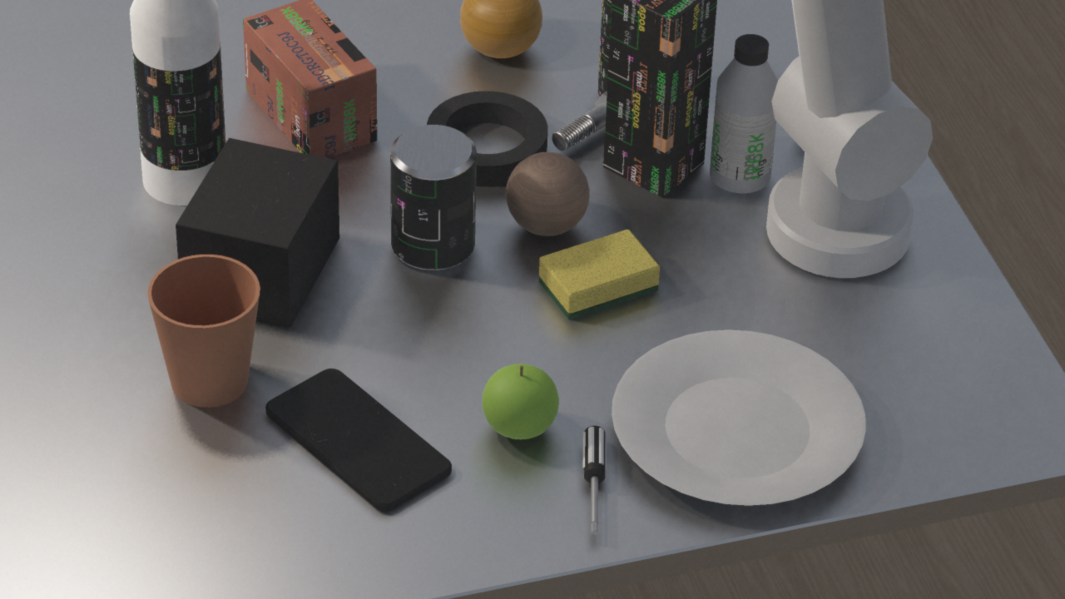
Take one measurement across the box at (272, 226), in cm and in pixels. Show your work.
True size ≈ 13.3 cm
Opposite edges: (199, 186), (329, 257)
Size in the image = √((329 − 199)² + (257 − 186)²) = 148 px
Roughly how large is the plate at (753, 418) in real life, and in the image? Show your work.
True size ≈ 20.8 cm
Opposite edges: (612, 407), (866, 427)
Size in the image = √((866 − 612)² + (427 − 407)²) = 255 px
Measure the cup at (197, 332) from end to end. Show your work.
True size ≈ 12.3 cm
Opposite edges: (188, 402), (208, 255)
Size in the image = √((208 − 188)² + (402 − 255)²) = 148 px
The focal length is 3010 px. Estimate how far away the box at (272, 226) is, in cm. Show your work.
Depth = focal length × true size / size in the image = 3010 × 13.3 / 148 = 270.5 cm
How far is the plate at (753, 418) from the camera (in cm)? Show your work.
Depth = focal length × true size / size in the image = 3010 × 20.8 / 255 = 245.5 cm
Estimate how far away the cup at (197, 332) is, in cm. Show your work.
Depth = focal length × true size / size in the image = 3010 × 12.3 / 148 = 250.2 cm
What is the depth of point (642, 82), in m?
2.650
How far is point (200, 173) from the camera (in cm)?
267.0
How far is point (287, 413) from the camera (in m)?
2.478
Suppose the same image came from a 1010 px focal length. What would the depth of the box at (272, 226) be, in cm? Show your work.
Depth = focal length × true size / size in the image = 1010 × 13.3 / 148 = 90.8 cm
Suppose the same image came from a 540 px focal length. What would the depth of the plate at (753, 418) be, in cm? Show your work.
Depth = focal length × true size / size in the image = 540 × 20.8 / 255 = 44.0 cm
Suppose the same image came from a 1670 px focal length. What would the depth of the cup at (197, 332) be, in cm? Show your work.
Depth = focal length × true size / size in the image = 1670 × 12.3 / 148 = 138.8 cm
